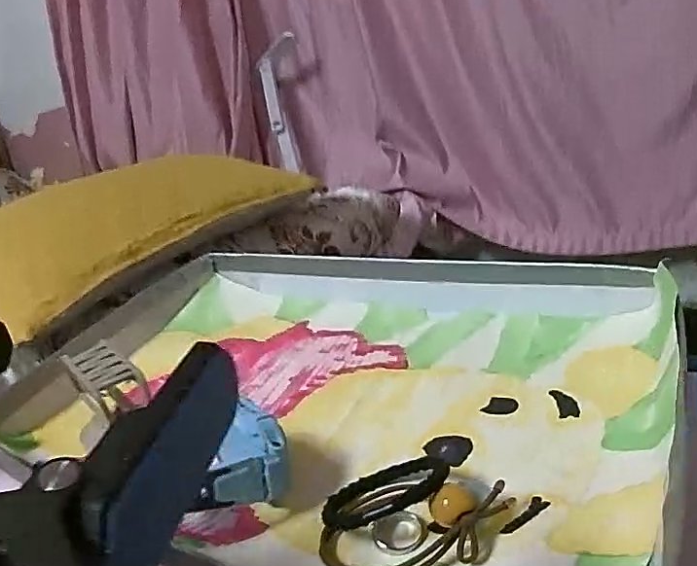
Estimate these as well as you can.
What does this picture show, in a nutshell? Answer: It shows a gripper reaching over a painted shallow tray with a few small objects in it, in front of a pink curtain.
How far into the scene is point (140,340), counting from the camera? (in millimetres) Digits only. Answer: 417
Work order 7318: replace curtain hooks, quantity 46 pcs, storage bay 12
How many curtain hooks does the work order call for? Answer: 46 pcs
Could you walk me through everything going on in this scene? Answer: A shallow box or tray with a painted yellow cartoon character inside holds a few small items, including dark bands, a round orange bead, a light blue object and a tiny chair-like piece. A dark gripper reaches in from the lower left. Behind the tray are a mustard-yellow cushion, some patterned fabric and a pink curtain.
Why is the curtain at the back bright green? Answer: The curtain is actually pink, not green.
